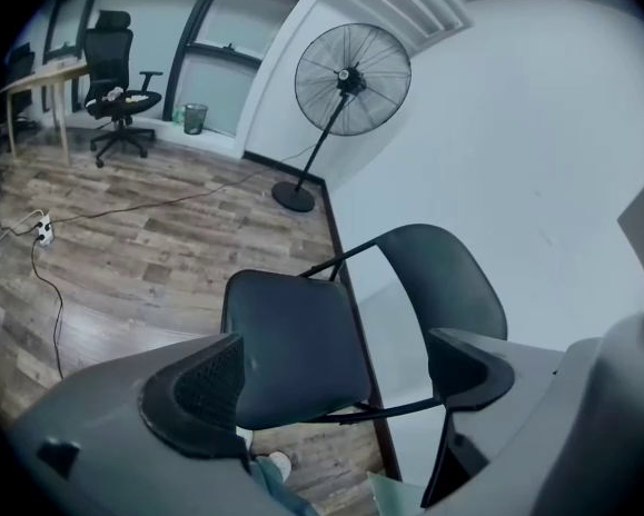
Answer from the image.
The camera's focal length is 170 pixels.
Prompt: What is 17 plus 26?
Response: 43

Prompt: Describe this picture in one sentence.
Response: A gripper camera looks down at a dark folding chair against a white wall, with a standing fan, an office chair, a table and a waste bin further back in the room.

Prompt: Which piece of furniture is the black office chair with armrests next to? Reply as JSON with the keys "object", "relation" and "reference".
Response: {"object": "black office chair", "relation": "next to", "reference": "table"}

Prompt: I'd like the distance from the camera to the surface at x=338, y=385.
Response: Around 38.0 cm

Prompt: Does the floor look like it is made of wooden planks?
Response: Yes, it does.

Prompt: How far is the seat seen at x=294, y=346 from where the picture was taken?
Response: Around 39.5 cm

